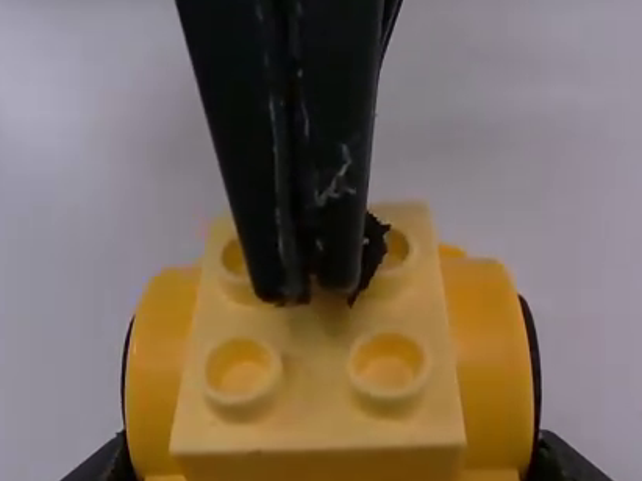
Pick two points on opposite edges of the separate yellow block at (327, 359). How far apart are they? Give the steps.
Real size ≈ 3.2 cm
Edge pixels: (184, 363), (454, 356)
Apparent size = √((454 - 184)² + (363 - 356)²) = 270 px
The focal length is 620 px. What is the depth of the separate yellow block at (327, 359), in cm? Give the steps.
Depth = focal length × real size / apparent size = 620 × 3.2 / 270 = 7.3 cm
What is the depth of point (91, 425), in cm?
11.3
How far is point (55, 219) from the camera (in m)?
0.148
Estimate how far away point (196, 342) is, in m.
0.074
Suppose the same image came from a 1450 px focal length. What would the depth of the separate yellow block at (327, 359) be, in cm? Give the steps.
Depth = focal length × real size / apparent size = 1450 × 3.2 / 270 = 17.2 cm
